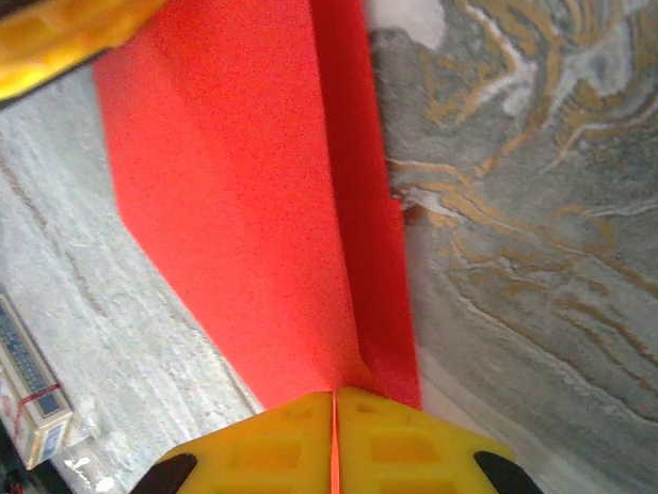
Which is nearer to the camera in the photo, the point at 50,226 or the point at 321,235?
the point at 321,235

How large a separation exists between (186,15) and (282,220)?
5.0 centimetres

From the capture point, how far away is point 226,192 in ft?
0.325

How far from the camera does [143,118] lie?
0.112m

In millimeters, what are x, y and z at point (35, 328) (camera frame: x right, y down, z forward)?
(-165, 46, 233)

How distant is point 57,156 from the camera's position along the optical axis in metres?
0.164

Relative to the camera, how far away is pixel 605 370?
0.066 metres

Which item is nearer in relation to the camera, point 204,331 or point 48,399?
point 204,331

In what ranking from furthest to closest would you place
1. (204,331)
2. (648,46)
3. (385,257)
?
(204,331), (385,257), (648,46)

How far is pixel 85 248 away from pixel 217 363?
8.2 cm

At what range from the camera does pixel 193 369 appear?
142 millimetres

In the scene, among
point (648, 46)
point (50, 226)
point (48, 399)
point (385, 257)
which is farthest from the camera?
point (48, 399)

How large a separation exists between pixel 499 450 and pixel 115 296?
0.490ft

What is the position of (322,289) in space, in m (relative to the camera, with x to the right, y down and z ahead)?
(-0.001, 0.009, 0.088)

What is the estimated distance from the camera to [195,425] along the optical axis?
0.494 ft

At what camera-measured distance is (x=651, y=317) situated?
6.1cm

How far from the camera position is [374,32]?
76mm

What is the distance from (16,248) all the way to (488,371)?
243 mm

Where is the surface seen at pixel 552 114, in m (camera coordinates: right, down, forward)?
(0.034, -0.020, 0.062)

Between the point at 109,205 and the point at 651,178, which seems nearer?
the point at 651,178

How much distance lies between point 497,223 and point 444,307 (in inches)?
0.77

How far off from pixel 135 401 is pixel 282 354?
0.109 m

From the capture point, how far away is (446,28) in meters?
0.068
